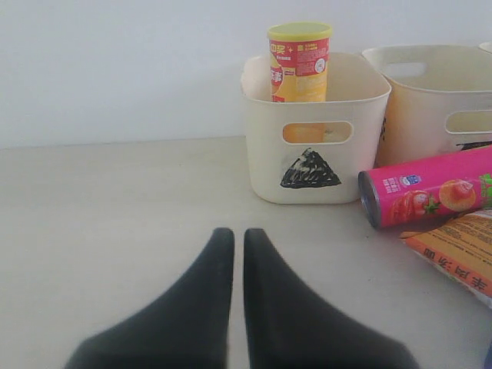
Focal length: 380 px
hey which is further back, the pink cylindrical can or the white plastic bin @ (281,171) The white plastic bin is more distant.
